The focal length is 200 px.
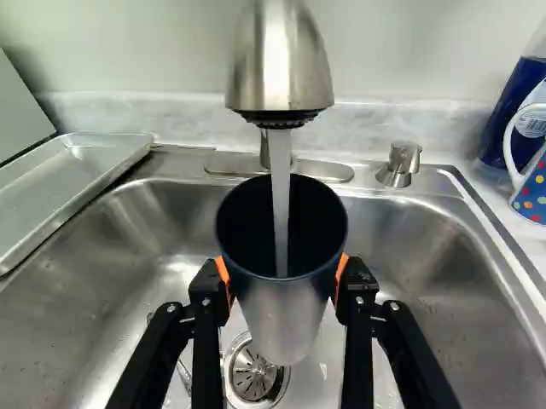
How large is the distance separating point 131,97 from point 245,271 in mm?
482

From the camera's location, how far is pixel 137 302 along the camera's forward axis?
383 millimetres

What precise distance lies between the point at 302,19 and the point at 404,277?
392 mm

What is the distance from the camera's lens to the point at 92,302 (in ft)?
1.02

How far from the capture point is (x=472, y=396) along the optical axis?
0.21 m

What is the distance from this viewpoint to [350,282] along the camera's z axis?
125mm

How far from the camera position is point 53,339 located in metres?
0.26

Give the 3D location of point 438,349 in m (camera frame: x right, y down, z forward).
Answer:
(0.216, 0.188, 0.273)

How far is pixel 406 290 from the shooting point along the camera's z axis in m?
0.36

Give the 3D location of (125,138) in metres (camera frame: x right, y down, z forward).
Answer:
(-0.325, -0.156, 0.423)

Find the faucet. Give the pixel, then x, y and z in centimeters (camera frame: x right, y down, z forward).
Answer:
(280, 68), at (0.0, -5.9, 8.2)

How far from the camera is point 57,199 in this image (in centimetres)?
30.9

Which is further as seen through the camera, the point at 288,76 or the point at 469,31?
the point at 469,31

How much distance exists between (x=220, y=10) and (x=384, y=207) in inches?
15.51

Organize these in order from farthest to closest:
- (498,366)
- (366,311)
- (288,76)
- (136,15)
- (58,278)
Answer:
(136,15) → (58,278) → (498,366) → (366,311) → (288,76)

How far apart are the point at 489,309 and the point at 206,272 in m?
0.29

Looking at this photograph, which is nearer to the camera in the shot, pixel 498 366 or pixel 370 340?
pixel 370 340

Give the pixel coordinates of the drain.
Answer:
(253, 376)

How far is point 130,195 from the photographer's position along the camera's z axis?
343 mm

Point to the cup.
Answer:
(278, 328)
